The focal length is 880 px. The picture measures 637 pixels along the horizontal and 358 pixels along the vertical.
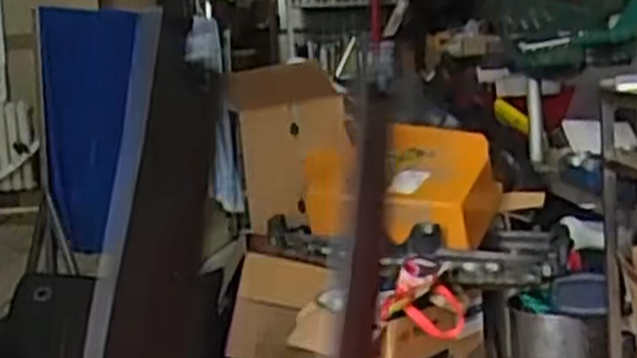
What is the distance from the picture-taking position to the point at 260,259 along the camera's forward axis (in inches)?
93.82

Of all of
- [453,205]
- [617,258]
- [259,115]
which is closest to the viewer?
[617,258]

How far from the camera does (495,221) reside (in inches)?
95.80

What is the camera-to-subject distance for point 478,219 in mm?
2387

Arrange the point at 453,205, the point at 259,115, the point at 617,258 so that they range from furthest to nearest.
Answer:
the point at 259,115 → the point at 453,205 → the point at 617,258

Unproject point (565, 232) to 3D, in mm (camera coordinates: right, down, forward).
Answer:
(666, 145, 2355)

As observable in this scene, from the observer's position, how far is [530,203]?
2516 millimetres

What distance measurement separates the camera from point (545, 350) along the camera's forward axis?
2257 mm

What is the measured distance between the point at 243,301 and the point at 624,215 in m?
0.987

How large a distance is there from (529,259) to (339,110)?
73.0 centimetres

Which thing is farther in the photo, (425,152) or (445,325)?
(425,152)

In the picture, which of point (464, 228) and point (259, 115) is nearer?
point (464, 228)

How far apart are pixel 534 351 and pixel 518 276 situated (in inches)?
8.69

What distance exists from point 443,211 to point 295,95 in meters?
0.516

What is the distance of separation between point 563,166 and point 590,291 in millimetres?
831

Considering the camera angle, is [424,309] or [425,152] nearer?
[424,309]

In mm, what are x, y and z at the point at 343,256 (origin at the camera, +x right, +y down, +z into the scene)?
(70, 212, 2412)

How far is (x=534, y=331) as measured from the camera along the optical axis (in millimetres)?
2268

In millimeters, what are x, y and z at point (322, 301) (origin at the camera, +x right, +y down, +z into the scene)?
(11, 299, 2181)

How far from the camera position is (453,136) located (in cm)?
248.9

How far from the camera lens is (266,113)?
259.0 centimetres

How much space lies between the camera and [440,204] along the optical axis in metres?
2.325

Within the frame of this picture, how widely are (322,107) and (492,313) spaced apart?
0.748 meters
